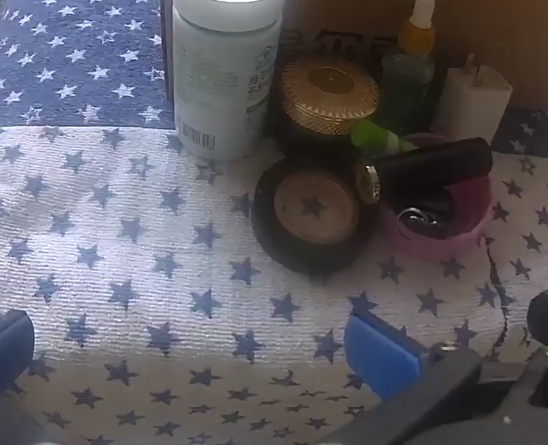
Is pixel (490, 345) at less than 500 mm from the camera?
Yes
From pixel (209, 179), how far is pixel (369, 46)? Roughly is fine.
About 134 mm
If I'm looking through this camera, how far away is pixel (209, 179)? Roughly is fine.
About 277 mm
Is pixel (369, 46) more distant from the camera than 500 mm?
No
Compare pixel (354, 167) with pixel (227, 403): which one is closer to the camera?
Pixel (227, 403)
